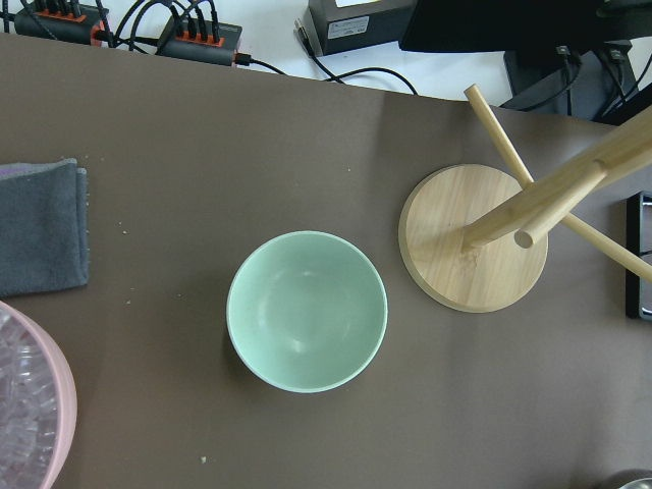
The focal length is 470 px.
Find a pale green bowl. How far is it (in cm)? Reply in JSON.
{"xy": [307, 305], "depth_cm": 43.8}
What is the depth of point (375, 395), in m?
0.44
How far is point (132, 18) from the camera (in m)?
0.56
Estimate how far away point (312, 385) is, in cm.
38.6
